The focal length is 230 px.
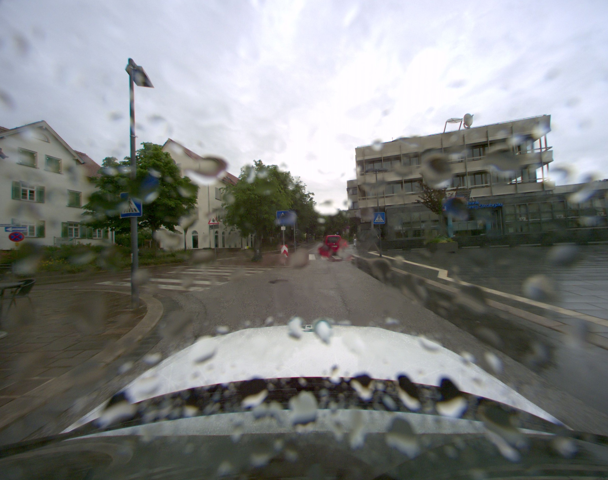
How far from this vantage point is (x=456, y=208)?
25.5 metres

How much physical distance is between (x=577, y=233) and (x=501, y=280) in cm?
1942

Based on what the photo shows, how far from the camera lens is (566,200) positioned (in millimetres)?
22779

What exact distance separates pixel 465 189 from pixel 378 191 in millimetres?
12731

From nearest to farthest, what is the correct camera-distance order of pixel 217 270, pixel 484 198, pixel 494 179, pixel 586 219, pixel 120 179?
pixel 120 179
pixel 217 270
pixel 586 219
pixel 484 198
pixel 494 179

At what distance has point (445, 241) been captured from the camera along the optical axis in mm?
16418

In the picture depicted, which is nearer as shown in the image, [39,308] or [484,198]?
[39,308]

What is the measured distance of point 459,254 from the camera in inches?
639

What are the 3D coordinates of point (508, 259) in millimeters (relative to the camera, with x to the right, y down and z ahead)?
(9953, 995, 11280)

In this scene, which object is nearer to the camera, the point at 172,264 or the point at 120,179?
the point at 120,179

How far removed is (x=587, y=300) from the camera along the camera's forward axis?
4793mm

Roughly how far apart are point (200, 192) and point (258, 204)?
1831cm

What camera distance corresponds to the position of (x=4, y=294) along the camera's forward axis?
3939 millimetres

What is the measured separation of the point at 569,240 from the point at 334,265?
1915 centimetres

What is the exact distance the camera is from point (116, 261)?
1607 centimetres

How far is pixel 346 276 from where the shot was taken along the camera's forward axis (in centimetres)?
916

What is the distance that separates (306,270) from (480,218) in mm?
26789

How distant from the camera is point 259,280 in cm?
885

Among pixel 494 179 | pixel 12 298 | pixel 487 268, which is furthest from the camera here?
pixel 494 179

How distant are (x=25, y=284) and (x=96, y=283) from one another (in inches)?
232

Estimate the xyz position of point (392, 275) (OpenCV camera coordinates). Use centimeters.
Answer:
(341, 146, 919)

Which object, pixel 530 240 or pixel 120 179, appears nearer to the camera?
pixel 120 179

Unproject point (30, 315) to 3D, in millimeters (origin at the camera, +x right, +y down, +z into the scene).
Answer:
(-6006, 1640, 4916)
